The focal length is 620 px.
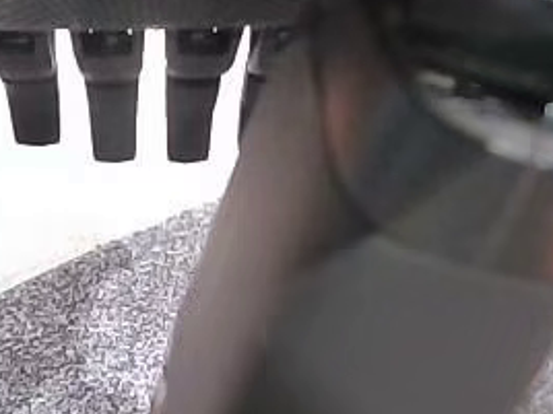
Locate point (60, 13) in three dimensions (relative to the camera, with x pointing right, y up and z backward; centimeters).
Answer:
(-2.8, 2.6, -7.8)

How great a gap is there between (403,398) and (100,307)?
18.58 inches

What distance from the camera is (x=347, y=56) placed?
0.212 feet

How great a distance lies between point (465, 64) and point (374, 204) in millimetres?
16

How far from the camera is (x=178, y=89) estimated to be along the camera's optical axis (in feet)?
0.530

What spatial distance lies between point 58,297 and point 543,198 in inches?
19.46

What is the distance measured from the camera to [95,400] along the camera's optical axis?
492 mm

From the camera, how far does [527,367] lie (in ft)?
0.245

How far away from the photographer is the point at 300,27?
0.240 feet

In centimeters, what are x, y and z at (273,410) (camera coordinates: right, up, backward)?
(-0.1, -2.5, -7.9)

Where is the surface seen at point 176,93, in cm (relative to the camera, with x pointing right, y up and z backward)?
(-2.7, 3.0, -16.4)

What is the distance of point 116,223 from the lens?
1.788 ft

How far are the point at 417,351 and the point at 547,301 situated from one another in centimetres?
1.4

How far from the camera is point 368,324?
0.234 ft

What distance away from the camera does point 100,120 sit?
179mm

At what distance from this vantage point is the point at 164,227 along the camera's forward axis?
56.0 centimetres

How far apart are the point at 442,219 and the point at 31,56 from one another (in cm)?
9.6
